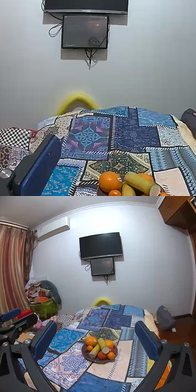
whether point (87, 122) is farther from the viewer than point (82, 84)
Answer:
no
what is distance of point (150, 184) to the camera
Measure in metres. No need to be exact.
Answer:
Close to 0.4 m.
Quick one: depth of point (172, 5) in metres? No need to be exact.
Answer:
Its depth is about 1.5 m.
